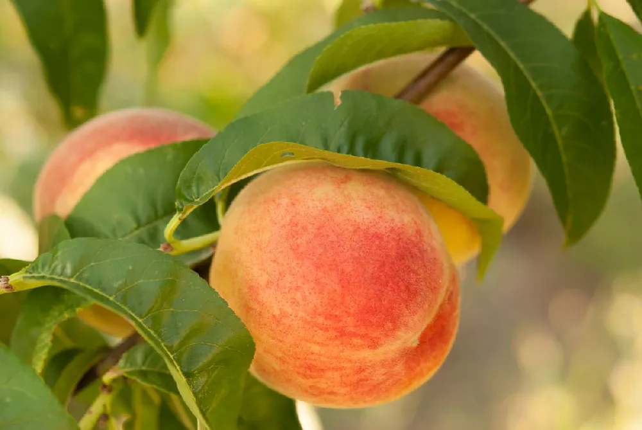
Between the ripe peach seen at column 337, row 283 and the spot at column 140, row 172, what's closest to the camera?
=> the ripe peach seen at column 337, row 283
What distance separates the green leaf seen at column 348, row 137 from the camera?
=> 27.1 centimeters
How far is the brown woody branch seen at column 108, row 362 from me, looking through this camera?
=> 29.8 centimeters
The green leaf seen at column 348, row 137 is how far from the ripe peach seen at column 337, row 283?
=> 4.2 centimeters
